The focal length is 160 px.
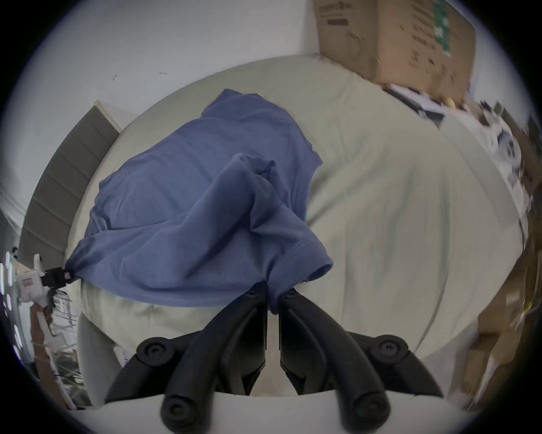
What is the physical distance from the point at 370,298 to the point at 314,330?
0.103 metres

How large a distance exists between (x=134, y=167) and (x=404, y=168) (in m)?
0.554

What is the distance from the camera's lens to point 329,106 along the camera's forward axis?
0.841 ft

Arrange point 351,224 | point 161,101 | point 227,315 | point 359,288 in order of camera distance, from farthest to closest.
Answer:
point 161,101 > point 351,224 > point 359,288 > point 227,315

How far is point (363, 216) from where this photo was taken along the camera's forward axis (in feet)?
0.514

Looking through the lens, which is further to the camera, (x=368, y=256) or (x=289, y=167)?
(x=289, y=167)

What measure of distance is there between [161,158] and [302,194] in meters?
0.303

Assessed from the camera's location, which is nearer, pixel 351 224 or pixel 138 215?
pixel 351 224

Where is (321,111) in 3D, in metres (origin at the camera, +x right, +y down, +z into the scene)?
(0.097, -0.201, 0.252)

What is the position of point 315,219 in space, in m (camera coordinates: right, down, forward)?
(0.048, 0.002, 0.166)

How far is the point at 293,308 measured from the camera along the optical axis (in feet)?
0.239

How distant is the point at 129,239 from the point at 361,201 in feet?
1.137

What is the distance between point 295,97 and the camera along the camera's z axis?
294 mm

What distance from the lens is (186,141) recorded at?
27.4 cm

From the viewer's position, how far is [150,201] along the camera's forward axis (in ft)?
0.742

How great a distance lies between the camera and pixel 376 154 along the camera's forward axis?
18.9 centimetres

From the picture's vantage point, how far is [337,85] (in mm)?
304

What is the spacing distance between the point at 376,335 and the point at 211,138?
14.22 inches

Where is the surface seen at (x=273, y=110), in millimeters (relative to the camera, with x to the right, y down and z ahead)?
(5, -197, 256)

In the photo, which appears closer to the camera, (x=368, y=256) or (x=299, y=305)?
(x=299, y=305)

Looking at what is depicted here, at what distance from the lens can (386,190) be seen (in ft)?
0.534

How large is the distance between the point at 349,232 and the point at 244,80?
1.955 ft

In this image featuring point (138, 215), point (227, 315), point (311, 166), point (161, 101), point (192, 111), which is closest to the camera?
point (227, 315)
